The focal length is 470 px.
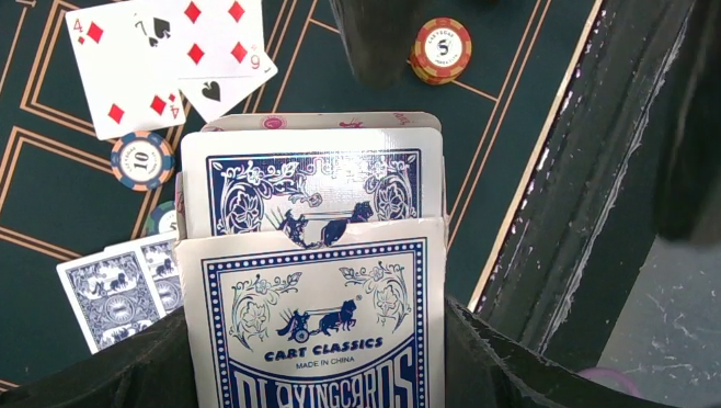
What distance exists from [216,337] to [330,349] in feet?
0.089

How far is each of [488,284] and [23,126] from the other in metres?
0.355

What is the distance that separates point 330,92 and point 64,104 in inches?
7.29

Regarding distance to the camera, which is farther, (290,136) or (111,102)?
(111,102)

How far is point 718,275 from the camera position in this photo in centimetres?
37.9

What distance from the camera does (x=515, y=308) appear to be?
1.208ft

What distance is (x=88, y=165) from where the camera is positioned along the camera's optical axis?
0.328 m

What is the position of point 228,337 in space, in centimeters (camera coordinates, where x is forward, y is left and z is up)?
(10.8, 3.1, -3.1)

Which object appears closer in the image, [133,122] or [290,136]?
[290,136]

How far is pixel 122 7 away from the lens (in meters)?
0.322

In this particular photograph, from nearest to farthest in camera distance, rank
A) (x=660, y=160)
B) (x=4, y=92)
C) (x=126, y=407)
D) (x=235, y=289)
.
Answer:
(x=126, y=407) < (x=235, y=289) < (x=4, y=92) < (x=660, y=160)

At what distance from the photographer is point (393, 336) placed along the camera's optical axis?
117 millimetres

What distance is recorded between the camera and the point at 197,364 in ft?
0.354

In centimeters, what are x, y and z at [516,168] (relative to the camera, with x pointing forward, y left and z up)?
(36.0, -11.8, 2.7)

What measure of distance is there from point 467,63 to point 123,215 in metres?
0.266

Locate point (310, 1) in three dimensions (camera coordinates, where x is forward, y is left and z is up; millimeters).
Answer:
(335, 35, 142)

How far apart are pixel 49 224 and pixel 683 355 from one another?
50.2 centimetres

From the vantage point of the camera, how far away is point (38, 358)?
0.335 m

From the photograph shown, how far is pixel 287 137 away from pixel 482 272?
286 millimetres

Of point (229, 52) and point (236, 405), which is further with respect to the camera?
point (229, 52)

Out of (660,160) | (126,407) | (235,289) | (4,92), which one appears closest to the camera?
(126,407)

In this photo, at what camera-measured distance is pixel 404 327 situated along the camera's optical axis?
118mm

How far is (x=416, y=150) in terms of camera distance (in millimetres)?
117
